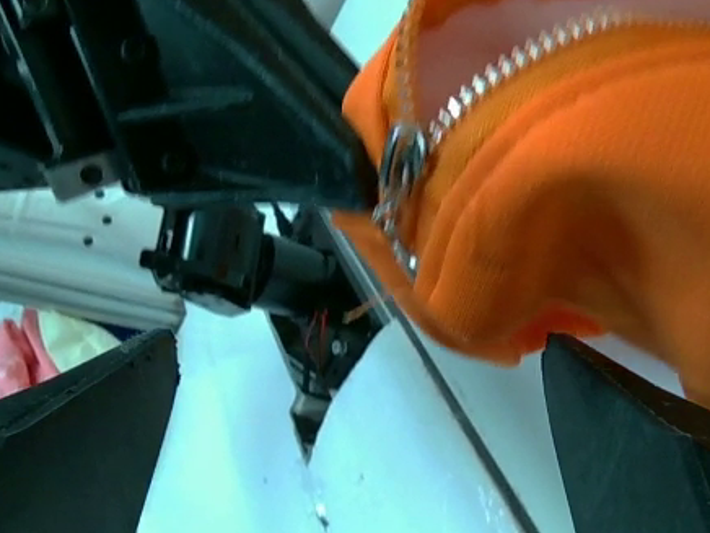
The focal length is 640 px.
Estimate depth: point <460, 323>. (Unit: cm) Digits only.
11

What depth would a depth sensor at the camera report for point <49, 447> in cm? Digits only.
9

Looking at this photo, what's the depth of point <510, 281> in cm? Digits only.
11

How far away does point <704, 70> sit from the point where this was shot in cm? Digits only.
9

Does point <152, 230> appear closer to the camera than point <523, 525> in this picture? True or false?
False.

How far does point <523, 525> sit from point <152, 230> in cm? Digits only.
32

How far is point <266, 290> from where the picture was taken in cm? Digits only.
51

